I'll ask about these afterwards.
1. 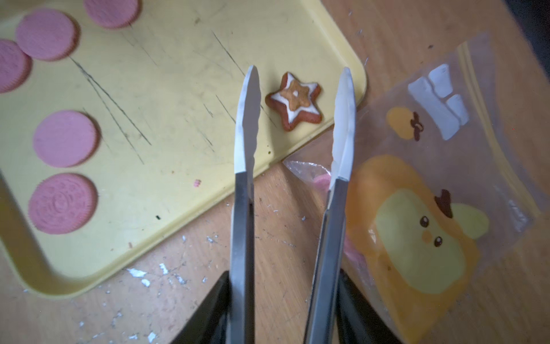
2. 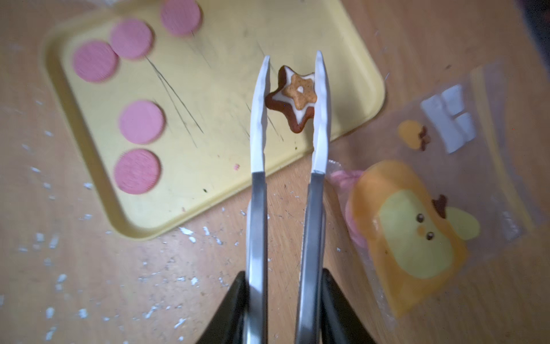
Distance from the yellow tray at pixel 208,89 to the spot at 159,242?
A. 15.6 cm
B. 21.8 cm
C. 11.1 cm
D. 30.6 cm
A. 15.6 cm
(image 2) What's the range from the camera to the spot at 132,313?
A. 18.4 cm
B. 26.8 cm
A. 18.4 cm
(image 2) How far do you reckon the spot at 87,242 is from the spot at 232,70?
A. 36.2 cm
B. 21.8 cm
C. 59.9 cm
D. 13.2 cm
B. 21.8 cm
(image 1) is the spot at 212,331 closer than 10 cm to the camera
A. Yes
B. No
A. Yes
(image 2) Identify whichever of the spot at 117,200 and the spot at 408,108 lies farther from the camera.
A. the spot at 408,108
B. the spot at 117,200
A. the spot at 408,108
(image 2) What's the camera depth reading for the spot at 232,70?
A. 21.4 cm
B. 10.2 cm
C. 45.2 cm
A. 21.4 cm
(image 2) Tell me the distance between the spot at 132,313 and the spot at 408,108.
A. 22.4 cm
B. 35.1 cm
B. 35.1 cm
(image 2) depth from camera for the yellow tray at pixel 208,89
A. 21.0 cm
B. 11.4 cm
A. 21.0 cm
